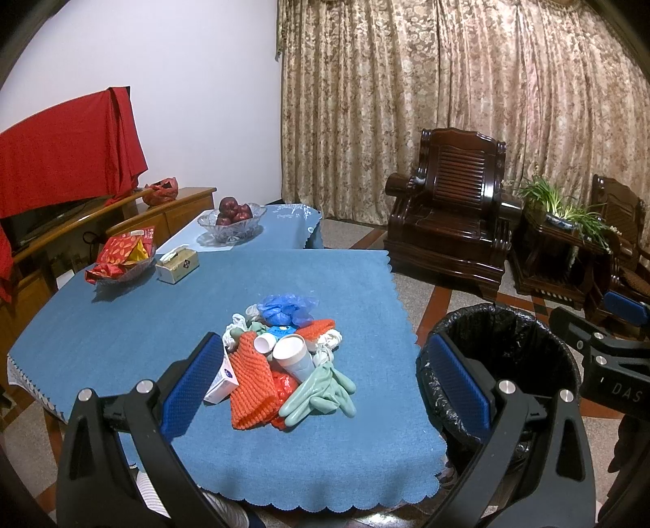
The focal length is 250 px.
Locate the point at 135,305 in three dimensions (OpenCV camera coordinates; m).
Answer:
(-0.516, 0.104, 0.522)

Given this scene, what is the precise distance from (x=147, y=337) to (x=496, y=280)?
5.207 ft

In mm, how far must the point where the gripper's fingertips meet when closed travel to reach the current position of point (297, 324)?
301

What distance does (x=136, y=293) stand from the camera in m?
0.57

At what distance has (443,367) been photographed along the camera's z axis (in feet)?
0.31

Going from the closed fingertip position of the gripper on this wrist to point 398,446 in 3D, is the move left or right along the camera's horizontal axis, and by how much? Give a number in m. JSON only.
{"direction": "right", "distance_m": 0.093}

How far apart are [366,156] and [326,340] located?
85.32 inches

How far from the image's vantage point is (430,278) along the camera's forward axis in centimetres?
153.3

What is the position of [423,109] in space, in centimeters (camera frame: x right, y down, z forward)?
(80.3, -131.8, 168.0)

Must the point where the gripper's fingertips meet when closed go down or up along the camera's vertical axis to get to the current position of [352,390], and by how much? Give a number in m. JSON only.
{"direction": "down", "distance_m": 0.148}

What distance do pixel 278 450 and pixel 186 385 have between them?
0.27 m

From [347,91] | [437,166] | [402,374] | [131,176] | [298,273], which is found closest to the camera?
[402,374]

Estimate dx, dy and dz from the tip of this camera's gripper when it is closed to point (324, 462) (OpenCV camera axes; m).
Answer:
(-0.004, 0.211, 0.113)

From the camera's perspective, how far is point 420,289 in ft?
4.69

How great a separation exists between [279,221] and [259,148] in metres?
1.71

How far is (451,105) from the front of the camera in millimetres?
1533

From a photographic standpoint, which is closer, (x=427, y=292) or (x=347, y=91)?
(x=427, y=292)

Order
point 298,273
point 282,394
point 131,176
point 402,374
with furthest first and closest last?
point 131,176, point 298,273, point 402,374, point 282,394

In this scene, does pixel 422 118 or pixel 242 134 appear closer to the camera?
pixel 422 118

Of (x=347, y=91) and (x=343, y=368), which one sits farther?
(x=347, y=91)

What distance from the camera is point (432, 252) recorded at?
139.4 centimetres

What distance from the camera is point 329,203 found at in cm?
256.8

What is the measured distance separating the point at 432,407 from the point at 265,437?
234mm

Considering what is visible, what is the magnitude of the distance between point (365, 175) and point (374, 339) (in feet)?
6.94

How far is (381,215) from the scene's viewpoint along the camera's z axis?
2381mm

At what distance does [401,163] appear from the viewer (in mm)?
2057

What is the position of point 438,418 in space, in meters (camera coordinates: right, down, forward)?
(0.153, 0.209, 0.274)
